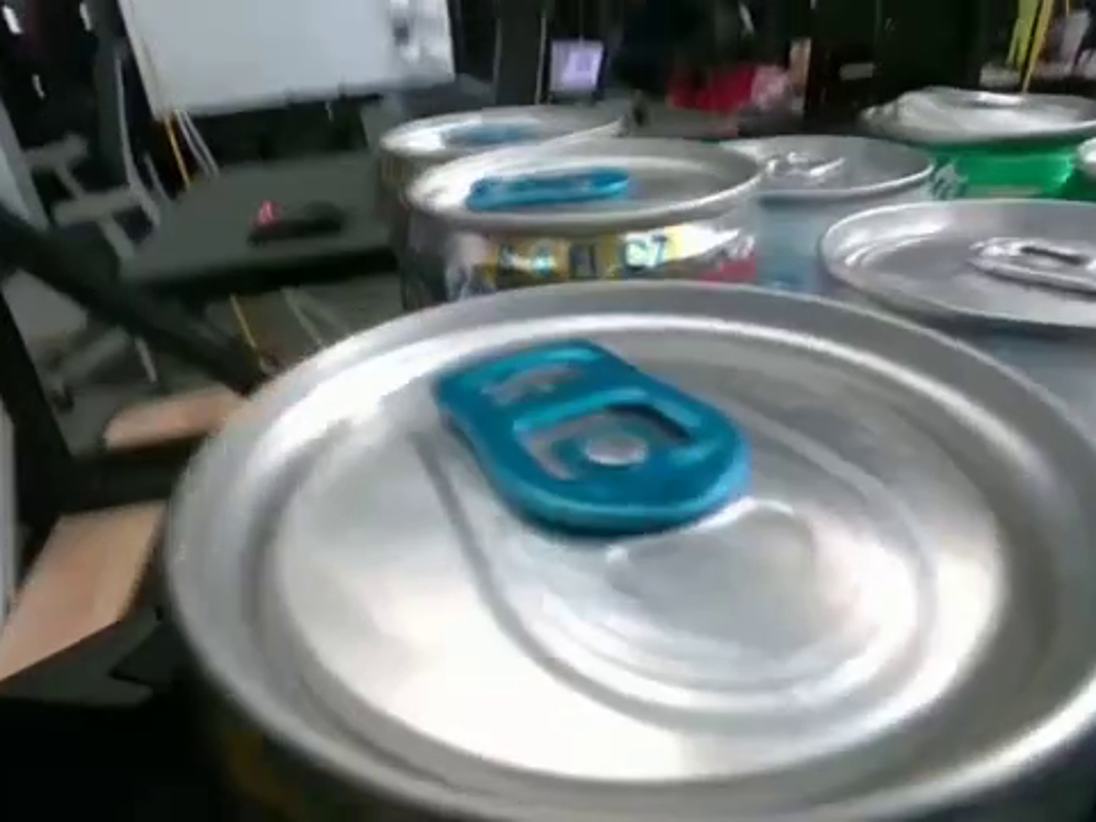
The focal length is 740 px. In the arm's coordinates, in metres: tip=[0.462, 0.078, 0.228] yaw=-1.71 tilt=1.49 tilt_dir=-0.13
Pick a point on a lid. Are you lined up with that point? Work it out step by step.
Lid: at (576, 186)
Going straight down, the gripper lands at: (567, 535)
Offset right in the image: about 0.006 m
Offset up in the image: about 0.015 m
Image right, in the arm's axes = (cos(yaw), sin(yaw)) = (cos(-1.71), sin(-1.71)) = (-0.139, -0.990)
Image up, in the arm's axes = (-sin(yaw), cos(yaw)) = (0.990, -0.139)
Move = offset right * image right + offset up * image up = 0.006 * (-0.139, -0.990) + 0.015 * (0.990, -0.139) = (0.014, -0.008) m
Target = tip + move = (0.462, 0.078) + (0.014, -0.008) = (0.476, 0.070) m
Distance to move = sqrt(0.014^2 + (-0.008)^2) = 0.016 m
Lined up (within 0.02 m)? 0.016 < 0.02, so yes
